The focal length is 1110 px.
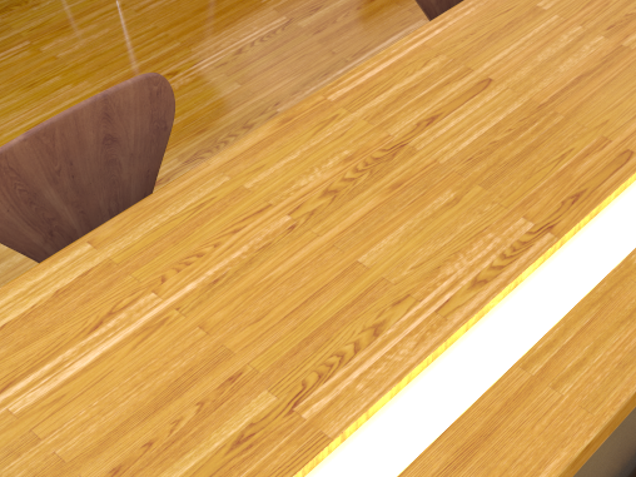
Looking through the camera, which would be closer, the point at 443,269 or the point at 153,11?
the point at 443,269

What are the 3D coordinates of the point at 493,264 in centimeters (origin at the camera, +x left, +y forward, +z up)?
(-26, 160, -4)

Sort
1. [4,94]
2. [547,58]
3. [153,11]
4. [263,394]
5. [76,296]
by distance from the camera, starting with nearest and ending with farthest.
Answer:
[263,394]
[76,296]
[547,58]
[4,94]
[153,11]

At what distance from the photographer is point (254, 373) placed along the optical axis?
1.47 metres

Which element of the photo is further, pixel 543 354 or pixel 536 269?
pixel 536 269

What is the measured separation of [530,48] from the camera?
6.57 feet

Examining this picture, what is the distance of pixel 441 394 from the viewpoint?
1.46 metres

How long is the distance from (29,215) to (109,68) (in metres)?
1.34

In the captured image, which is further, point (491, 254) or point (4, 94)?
point (4, 94)

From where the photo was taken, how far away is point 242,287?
62.1 inches

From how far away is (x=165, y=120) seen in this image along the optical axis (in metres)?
1.86

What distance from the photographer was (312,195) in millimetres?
1717

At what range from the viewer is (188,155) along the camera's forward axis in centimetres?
274

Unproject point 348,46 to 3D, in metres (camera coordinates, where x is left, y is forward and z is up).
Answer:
(-0.09, 3.07, 0.53)

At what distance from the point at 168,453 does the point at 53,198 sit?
56cm

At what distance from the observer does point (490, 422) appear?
1401 millimetres

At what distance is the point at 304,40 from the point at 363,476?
192 centimetres

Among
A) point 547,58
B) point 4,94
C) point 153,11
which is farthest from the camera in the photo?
point 153,11

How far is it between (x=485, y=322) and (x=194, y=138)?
4.58 ft

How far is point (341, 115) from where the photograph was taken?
1.86 metres

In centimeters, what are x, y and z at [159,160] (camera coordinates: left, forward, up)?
(26, 188, 13)

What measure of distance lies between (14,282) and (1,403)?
21 cm

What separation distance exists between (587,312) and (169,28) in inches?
75.8
